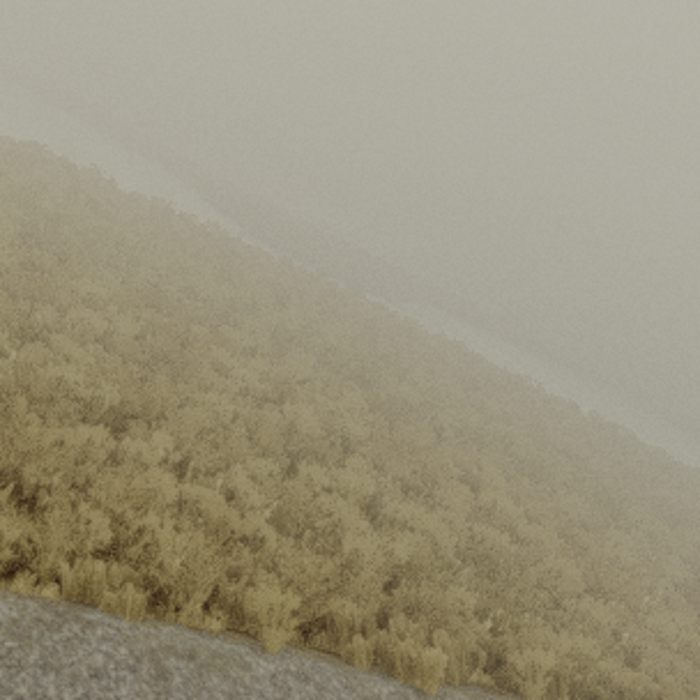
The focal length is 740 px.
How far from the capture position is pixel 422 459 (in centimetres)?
1336

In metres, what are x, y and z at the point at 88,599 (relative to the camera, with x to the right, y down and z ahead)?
(-2.03, 1.92, 5.52)

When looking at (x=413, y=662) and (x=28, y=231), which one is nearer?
(x=413, y=662)

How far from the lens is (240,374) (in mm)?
12625

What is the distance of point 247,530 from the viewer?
24.5 feet

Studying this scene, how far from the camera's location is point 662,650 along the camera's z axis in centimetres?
1173

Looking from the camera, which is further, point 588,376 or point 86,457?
point 588,376

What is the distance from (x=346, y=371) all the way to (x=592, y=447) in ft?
39.1

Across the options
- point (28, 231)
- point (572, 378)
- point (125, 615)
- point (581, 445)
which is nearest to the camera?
point (125, 615)

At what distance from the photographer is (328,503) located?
29.8 feet

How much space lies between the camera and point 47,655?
4.45m

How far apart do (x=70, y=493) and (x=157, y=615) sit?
1.39 metres

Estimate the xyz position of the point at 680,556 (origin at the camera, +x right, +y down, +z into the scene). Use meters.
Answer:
(6.94, 4.41, 18.03)

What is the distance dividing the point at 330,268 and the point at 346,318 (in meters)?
16.6

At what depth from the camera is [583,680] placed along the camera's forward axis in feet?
30.7

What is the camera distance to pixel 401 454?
1308 centimetres

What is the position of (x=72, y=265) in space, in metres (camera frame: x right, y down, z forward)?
(-5.11, -1.54, 12.78)

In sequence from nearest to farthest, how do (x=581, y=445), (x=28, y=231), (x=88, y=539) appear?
1. (x=88, y=539)
2. (x=28, y=231)
3. (x=581, y=445)

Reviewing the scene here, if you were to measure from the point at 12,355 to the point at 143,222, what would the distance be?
1339cm

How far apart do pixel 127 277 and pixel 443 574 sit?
29.8 ft

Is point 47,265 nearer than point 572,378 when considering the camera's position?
Yes

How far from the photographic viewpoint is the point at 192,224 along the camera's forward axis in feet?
86.6
